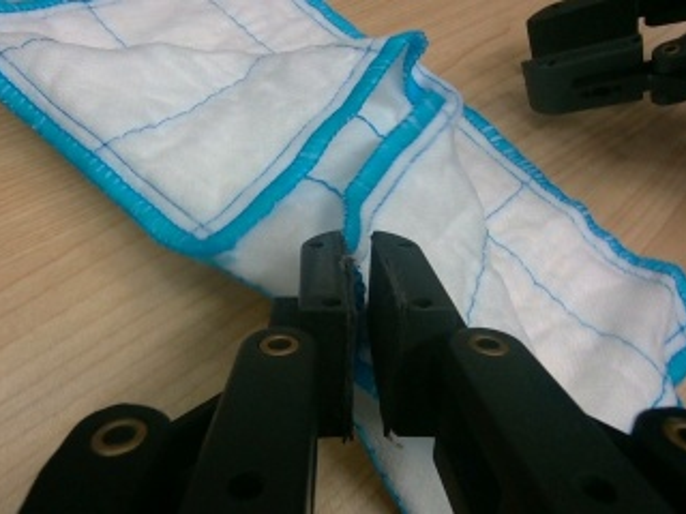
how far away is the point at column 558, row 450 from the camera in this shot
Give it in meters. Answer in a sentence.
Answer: The depth of the point at column 558, row 450 is 0.053 m.
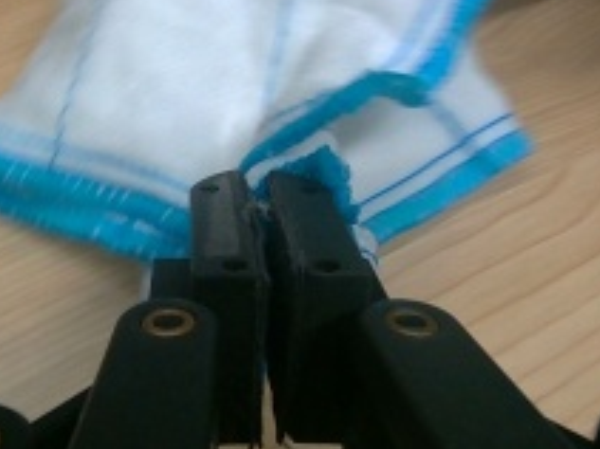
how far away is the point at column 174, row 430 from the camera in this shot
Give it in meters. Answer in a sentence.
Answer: The depth of the point at column 174, row 430 is 0.056 m.
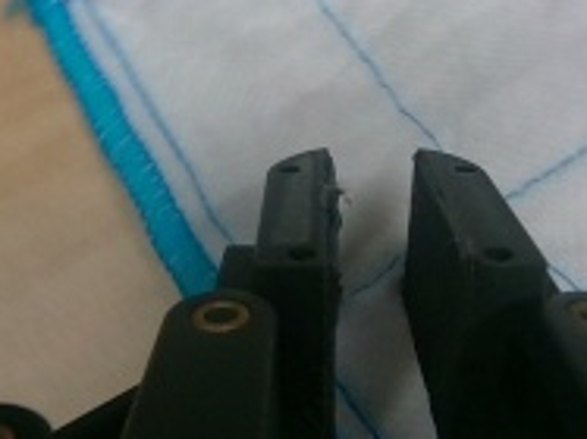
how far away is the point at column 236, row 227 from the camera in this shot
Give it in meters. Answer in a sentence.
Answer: The depth of the point at column 236, row 227 is 0.138 m.
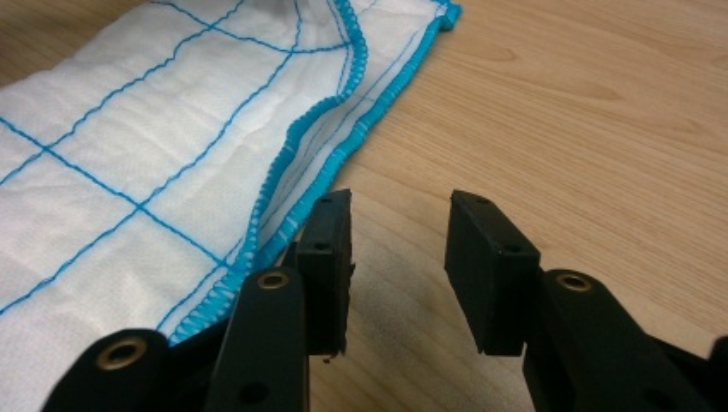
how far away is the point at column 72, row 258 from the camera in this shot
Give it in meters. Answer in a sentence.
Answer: The depth of the point at column 72, row 258 is 0.119 m.
